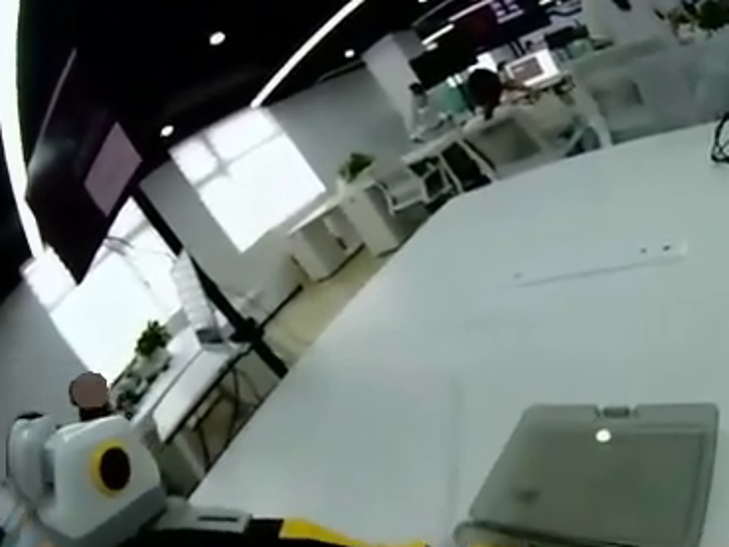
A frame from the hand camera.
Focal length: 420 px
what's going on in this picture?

it's a tilted view of an office with a large pale tabletop up front, part of a white and yellow robot at the lower left, and desks, chairs, plants and bright windows behind.

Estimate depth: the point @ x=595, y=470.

About 22.7cm

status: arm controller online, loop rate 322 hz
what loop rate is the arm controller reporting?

it's reporting a loop rate of 322 hz.

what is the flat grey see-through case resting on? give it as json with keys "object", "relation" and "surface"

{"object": "flat grey see-through case", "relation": "on", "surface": "white table"}

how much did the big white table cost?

i can't tell what the table cost from a photo.

